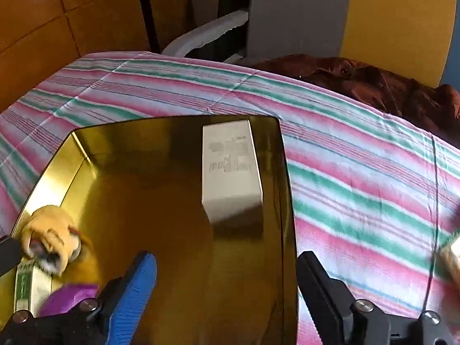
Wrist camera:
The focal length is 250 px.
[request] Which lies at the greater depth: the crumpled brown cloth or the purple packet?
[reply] It would be the crumpled brown cloth.
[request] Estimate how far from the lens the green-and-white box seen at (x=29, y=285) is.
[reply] I'd estimate 17.6 cm.
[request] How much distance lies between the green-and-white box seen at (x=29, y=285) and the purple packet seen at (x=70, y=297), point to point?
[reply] Best guess: 5.7 cm.
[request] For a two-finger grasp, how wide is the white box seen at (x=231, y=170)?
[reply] I'd put it at 5.0 cm.
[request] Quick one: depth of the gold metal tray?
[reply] 27.8 cm.
